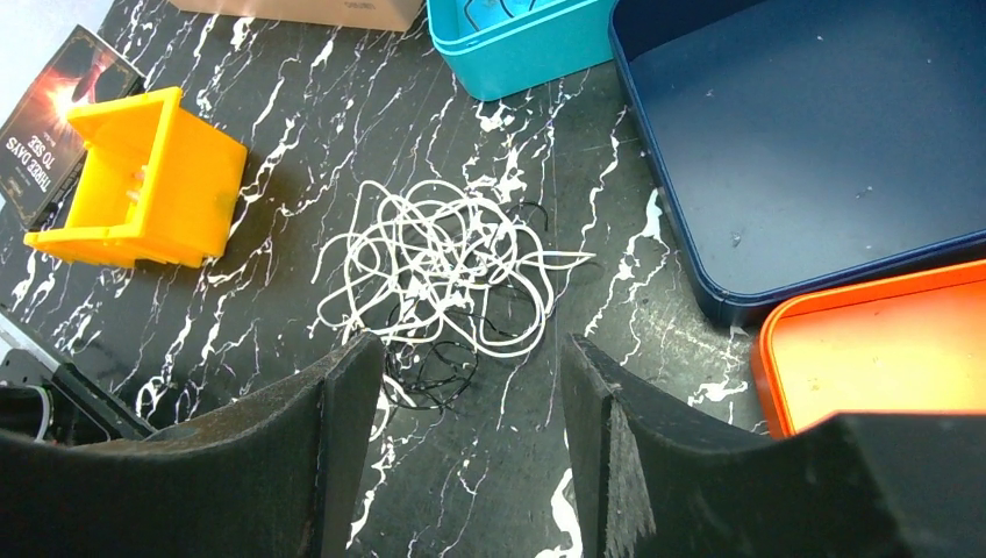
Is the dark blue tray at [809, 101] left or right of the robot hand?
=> Right.
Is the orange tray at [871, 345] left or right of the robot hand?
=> Right.
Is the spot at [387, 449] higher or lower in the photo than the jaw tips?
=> Lower.
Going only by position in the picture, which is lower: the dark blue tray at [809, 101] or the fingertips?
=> The fingertips.
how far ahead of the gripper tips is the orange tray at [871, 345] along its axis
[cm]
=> 4.5 centimeters.
